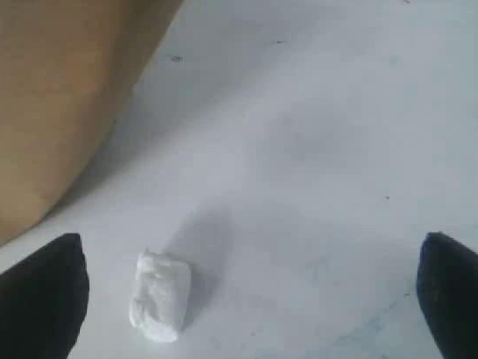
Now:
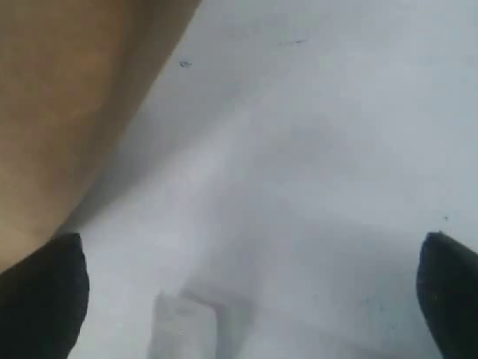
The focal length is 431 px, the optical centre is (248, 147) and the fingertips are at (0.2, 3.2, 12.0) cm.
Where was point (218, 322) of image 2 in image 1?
[192, 276]
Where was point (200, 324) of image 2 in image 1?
[176, 273]
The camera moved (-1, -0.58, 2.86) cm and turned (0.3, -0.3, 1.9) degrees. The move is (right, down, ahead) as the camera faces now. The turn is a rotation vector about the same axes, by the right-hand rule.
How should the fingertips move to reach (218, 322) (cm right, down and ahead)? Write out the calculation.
In image 1: (192, 276)
Lens distortion: small
Corrected for the turn = (192, 276) rotated by (-0.3, 0.3, -1.9) degrees = (199, 280)
Shift in y = 280 − 322 = -42 px
Pixels from centre = 280 − 147 = 133 px
Depth = (focal length × move down − pixels from centre × move ahead) ÷ shift = (431 × (-0.58) − 133 × 2.86) ÷ (-42) = (-249.98 − 380.38) ÷ (-42) = -630.36 ÷ (-42) = 15.0 cm
Right of the camera = (x − centre x) × depth ÷ focal length = (218 − 248) × 15.0 ÷ 431 = -1.0 cm
Down from the camera = (y − centre y) × depth ÷ focal length = (322 − 147) × 15.0 ÷ 431 = 6.1 cm
Offset = (right, down, depth) − fingertips = (-1.0, 6.1, 15.0) − (0.2, 3.2, 12.0) = (-1.2, 2.9, 3.0) cm
Is that point where the fingertips would close? no
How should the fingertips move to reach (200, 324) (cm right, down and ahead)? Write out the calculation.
In image 1: (176, 273)
Lens distortion: small
Corrected for the turn = (176, 273) rotated by (-0.3, 0.3, -1.9) degrees = (182, 278)
Shift in y = 278 − 324 = -46 px
Pixels from centre = 278 − 147 = 131 px
Depth = (focal length × move down − pixels from centre × move ahead) ÷ shift = (431 × (-0.58) − 131 × 2.86) ÷ (-46) = (-249.98 − 374.66) ÷ (-46) = -624.64 ÷ (-46) = 13.6 cm
Right of the camera = (x − centre x) × depth ÷ focal length = (200 − 248) × 13.6 ÷ 431 = -1.5 cm
Down from the camera = (y − centre y) × depth ÷ focal length = (324 − 147) × 13.6 ÷ 431 = 5.6 cm
Offset = (right, down, depth) − fingertips = (-1.5, 5.6, 13.6) − (0.2, 3.2, 12.0) = (-1.7, 2.4, 1.6) cm
Is that point where the fingertips would close? no
